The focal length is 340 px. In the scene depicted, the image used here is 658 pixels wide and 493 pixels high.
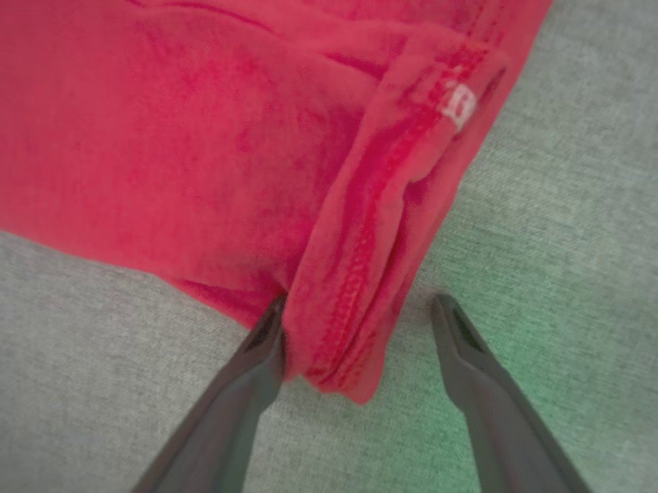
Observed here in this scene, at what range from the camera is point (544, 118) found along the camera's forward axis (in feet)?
0.28

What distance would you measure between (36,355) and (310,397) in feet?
0.30

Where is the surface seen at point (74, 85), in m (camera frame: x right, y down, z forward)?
(-0.068, -0.043, 0.093)

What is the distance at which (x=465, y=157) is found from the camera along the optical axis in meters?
0.08

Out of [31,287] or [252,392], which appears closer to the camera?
[252,392]

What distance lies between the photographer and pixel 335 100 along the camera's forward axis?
3.18 inches

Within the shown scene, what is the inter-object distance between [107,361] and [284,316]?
0.07 metres

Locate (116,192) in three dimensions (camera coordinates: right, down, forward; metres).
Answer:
(-0.058, -0.015, 0.095)

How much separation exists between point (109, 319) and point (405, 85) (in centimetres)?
10.8

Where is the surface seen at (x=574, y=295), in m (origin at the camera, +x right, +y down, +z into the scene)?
(0.069, 0.014, 0.089)

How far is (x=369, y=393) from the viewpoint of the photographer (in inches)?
3.82

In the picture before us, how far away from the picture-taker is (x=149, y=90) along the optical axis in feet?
0.30

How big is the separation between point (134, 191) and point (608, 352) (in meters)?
0.14

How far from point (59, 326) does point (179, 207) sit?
0.06 meters

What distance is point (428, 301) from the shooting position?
94mm

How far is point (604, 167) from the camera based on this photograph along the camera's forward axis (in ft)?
0.28

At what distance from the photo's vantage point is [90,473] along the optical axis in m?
0.12

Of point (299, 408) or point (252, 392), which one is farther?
point (299, 408)

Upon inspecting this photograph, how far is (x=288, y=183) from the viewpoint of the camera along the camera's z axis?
3.44 inches

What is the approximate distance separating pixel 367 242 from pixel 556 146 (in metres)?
0.06
